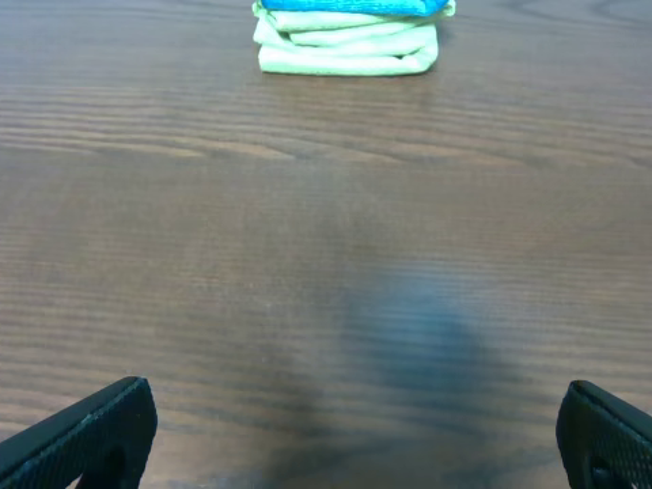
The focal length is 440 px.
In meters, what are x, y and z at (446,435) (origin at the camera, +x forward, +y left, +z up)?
(0.192, -0.053, -0.085)

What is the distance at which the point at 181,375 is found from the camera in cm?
21.4

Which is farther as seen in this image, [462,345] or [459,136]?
[459,136]

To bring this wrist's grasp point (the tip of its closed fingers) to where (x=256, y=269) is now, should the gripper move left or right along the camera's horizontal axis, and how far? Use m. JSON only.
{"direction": "left", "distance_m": 0.044}

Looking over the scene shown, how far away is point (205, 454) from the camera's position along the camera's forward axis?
0.19 meters

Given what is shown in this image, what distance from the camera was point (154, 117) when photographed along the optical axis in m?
0.34

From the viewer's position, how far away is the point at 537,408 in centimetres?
19.8

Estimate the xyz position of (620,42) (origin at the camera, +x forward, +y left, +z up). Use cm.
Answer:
(39.8, -27.9, 19.1)

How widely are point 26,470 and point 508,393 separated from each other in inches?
7.58

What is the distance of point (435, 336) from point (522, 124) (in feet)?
0.64

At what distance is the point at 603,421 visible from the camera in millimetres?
76

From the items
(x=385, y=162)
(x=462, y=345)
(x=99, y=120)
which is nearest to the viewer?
(x=462, y=345)

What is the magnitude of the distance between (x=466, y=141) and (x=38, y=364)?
0.948 feet

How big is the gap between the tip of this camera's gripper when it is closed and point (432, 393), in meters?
0.12

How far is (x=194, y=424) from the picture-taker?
199 millimetres

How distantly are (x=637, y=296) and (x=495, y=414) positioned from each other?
11.2cm

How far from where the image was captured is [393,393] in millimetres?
205

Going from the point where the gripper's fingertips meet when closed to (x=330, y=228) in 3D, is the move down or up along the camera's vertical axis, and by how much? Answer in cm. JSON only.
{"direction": "up", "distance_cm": 4.3}

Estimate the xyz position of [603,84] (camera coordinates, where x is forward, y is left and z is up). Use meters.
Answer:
(0.354, -0.234, 0.134)

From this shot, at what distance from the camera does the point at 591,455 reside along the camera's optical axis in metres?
0.08

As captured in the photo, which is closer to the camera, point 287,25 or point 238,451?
point 238,451

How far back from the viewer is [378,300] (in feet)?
0.77

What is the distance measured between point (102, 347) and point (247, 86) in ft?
0.75

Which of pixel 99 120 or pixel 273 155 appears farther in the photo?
pixel 99 120

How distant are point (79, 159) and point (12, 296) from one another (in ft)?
0.35

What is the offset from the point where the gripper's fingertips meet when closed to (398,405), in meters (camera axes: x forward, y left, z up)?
(0.106, -0.029, -0.040)

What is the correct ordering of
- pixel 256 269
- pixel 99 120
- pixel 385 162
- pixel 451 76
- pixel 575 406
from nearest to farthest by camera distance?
1. pixel 575 406
2. pixel 256 269
3. pixel 385 162
4. pixel 99 120
5. pixel 451 76
